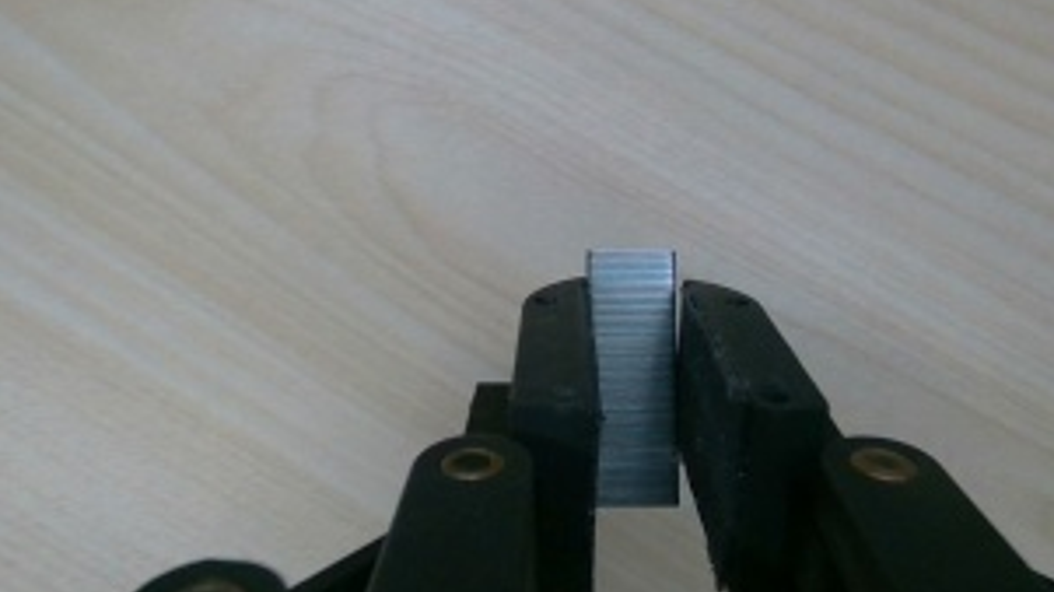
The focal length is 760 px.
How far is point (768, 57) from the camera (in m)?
0.17
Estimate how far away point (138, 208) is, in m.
0.15
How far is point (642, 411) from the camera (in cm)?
10.1
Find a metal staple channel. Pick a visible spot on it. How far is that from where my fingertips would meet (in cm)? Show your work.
Where the fingertips would meet: pixel (629, 341), depth ≈ 11.2 cm
Metal staple channel: pixel (628, 271), depth ≈ 10.6 cm
Forward = object depth - fingertip depth = 10.6 - 11.2 = -0.6 cm
Right of the fingertips ≈ -0.1 cm
Down from the fingertips ≈ -1.0 cm
Distance = √(forward² + right² + down²) = √((-0.6)² + (-0.1)² + (-1.0)²) = 1.2 cm
